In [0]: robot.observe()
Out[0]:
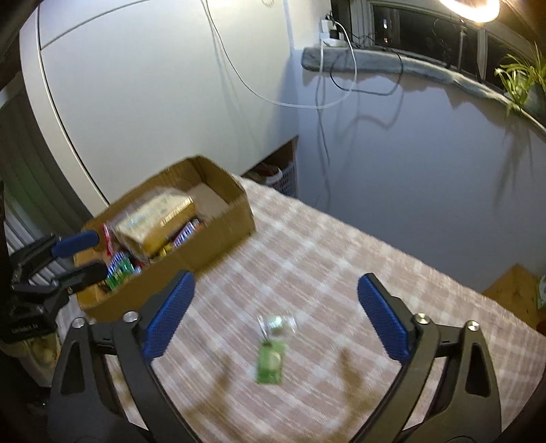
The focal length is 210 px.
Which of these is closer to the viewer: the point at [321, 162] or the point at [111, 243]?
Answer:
the point at [111, 243]
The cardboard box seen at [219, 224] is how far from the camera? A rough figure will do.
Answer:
9 inches
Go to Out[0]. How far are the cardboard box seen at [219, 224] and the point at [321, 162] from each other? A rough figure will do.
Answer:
24 inches
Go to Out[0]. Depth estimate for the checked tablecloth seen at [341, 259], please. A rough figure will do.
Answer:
9 inches
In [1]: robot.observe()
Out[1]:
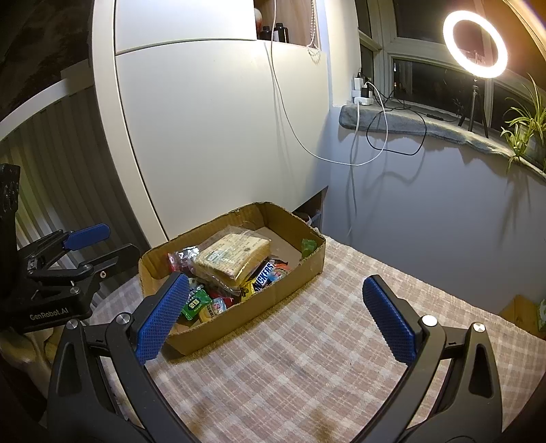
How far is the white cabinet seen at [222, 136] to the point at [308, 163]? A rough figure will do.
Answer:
14 inches
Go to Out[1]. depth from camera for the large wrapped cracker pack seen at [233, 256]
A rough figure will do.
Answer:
11 inches
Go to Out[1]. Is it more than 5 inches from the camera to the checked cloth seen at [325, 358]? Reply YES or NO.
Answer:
YES
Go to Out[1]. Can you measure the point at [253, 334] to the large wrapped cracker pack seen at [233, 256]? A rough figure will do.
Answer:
4 inches
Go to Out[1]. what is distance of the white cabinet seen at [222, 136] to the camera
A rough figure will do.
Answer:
16 inches
